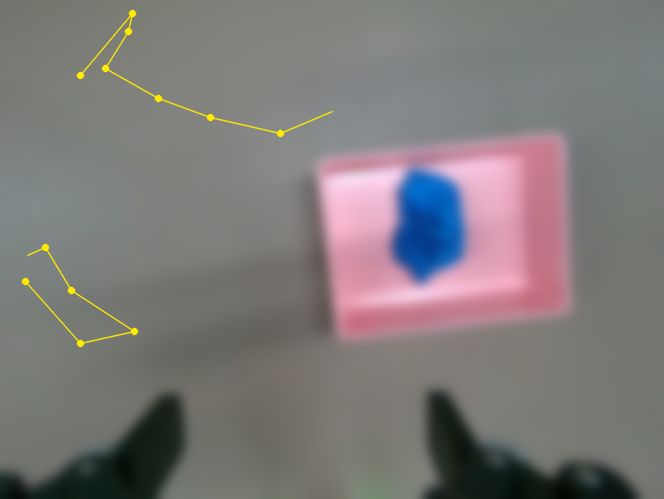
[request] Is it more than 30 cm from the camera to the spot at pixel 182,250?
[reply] yes
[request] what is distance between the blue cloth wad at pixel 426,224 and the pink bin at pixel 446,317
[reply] 13.7 cm
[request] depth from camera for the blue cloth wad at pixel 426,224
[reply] 59.7 cm
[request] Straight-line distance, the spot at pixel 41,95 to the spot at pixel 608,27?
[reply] 84.2 cm
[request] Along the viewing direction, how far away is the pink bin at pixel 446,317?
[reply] 59.3 cm
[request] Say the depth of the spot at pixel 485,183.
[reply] 62.7 cm
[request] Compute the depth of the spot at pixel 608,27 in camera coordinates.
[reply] 59.8 cm
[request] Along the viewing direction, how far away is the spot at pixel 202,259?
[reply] 64.5 cm
